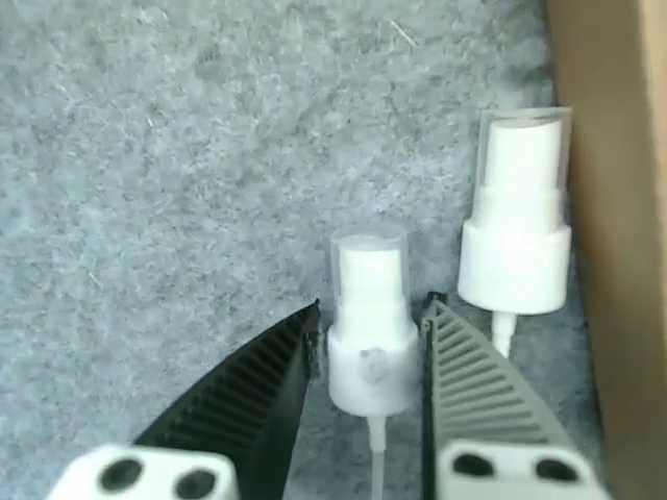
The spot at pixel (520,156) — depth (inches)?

3.7 in

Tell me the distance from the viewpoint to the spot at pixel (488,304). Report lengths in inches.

3.9 in

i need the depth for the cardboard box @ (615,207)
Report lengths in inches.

3.4 in

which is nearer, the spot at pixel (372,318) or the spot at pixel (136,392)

the spot at pixel (372,318)

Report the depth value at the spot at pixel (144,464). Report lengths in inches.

3.0 in

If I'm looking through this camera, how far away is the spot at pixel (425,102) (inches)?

4.2 in

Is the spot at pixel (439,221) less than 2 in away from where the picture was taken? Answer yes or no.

no

